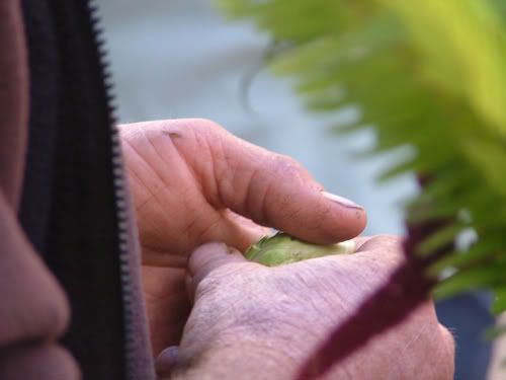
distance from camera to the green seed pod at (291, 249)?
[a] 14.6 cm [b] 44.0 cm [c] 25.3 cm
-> b
